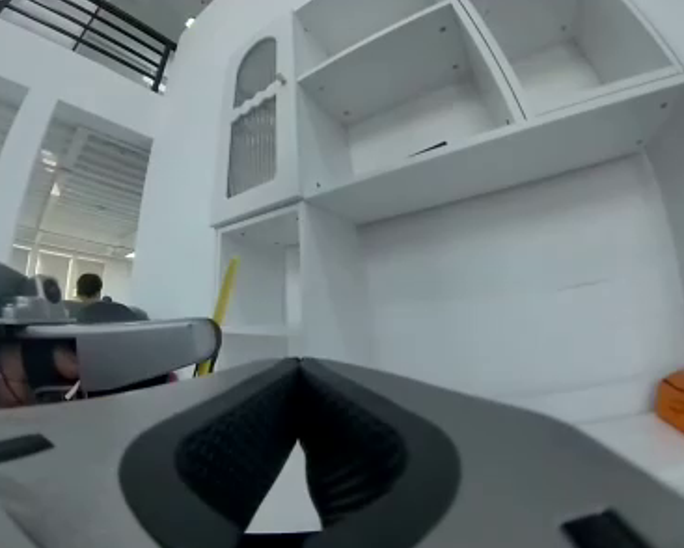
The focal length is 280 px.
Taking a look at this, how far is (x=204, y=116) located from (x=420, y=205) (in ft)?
4.105

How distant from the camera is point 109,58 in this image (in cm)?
143.4

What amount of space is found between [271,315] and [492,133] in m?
0.635

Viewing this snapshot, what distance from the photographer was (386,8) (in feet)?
1.886

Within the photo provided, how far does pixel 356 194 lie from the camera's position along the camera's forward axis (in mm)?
492

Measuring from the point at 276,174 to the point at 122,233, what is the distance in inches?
167.66

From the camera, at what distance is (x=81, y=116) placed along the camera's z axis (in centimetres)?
118.1

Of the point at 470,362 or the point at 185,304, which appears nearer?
the point at 470,362

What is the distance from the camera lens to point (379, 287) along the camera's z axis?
0.648 meters

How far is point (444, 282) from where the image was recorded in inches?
22.57

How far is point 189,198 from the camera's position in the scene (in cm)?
114.6

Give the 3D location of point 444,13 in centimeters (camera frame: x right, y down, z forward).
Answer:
(21.1, -46.8, 37.9)

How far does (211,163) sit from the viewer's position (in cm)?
107.4

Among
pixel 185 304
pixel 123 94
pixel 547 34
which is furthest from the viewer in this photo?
pixel 123 94

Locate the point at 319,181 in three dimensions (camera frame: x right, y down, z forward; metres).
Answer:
(-0.044, -0.190, 0.560)

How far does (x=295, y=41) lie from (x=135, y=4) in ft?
9.435

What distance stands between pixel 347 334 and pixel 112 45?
2.944m

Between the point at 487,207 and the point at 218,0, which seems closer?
the point at 487,207

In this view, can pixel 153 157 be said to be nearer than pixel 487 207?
No

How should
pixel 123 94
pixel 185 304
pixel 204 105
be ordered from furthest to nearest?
pixel 123 94
pixel 204 105
pixel 185 304

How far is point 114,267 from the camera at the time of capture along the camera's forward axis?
164.73 inches

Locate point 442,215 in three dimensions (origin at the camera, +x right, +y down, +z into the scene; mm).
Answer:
(215, -118, 579)

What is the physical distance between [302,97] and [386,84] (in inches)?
8.02
